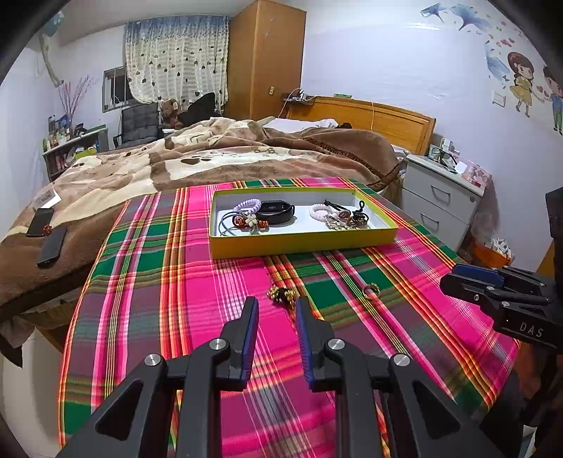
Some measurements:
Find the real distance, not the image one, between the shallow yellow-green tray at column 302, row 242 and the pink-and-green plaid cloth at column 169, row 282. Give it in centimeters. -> My estimate is 17.1 centimeters.
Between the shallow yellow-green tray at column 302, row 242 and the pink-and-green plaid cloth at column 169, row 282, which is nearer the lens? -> The pink-and-green plaid cloth, by the look of it.
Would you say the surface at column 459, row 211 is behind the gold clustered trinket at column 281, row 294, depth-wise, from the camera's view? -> yep
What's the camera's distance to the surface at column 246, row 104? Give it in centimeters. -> 178.1 centimeters from the camera.
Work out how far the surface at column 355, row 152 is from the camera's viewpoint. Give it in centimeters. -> Approximately 92.6 centimeters.
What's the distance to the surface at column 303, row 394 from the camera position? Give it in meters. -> Depth: 0.141 meters.
